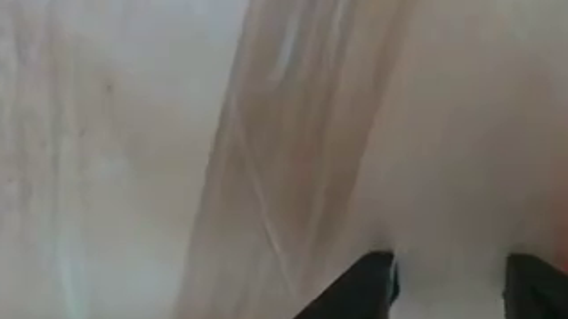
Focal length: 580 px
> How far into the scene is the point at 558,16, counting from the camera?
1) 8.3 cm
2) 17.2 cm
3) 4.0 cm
1) 8.3 cm
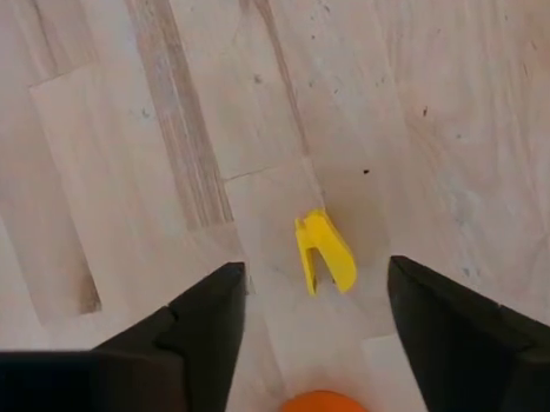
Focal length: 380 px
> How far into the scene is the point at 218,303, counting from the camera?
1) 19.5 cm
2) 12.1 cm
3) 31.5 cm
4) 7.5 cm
4) 7.5 cm
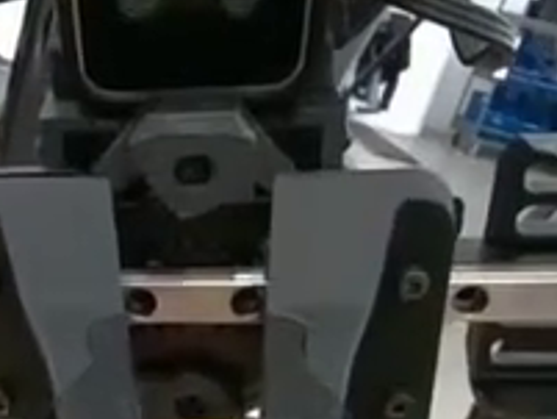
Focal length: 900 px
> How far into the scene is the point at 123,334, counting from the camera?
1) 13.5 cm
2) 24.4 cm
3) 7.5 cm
1) 13.5 cm
